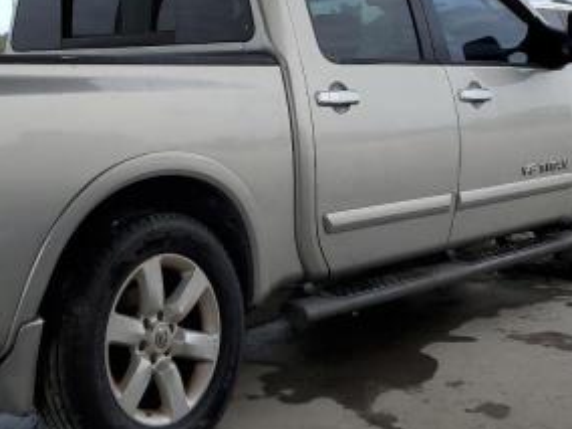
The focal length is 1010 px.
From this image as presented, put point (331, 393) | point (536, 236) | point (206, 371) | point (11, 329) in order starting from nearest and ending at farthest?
point (11, 329)
point (206, 371)
point (331, 393)
point (536, 236)

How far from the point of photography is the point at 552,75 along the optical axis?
17.0 feet

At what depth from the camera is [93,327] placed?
121 inches

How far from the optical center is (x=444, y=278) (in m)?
4.43

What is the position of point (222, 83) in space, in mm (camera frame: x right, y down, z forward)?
(-221, -457, 3495)

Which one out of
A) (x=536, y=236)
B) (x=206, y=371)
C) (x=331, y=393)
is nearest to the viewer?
(x=206, y=371)

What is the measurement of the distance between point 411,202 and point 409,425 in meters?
0.93

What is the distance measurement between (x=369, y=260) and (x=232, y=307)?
0.80m

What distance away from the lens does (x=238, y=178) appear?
352 centimetres

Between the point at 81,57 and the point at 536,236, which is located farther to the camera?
the point at 536,236

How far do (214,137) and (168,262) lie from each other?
454mm

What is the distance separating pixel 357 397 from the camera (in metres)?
4.11

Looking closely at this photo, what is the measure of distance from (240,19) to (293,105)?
422mm

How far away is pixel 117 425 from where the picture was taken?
10.4 feet

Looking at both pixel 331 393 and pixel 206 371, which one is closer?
pixel 206 371

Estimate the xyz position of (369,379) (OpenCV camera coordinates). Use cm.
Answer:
(34, 69, 433)

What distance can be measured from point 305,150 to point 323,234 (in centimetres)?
35

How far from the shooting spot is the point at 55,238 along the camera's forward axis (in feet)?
9.70

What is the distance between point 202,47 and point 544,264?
3252 millimetres

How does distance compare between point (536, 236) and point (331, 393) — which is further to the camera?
point (536, 236)

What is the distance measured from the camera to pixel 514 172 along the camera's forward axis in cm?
487

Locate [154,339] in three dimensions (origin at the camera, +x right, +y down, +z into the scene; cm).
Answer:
(-44, 41, 332)

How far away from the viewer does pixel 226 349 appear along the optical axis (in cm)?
355
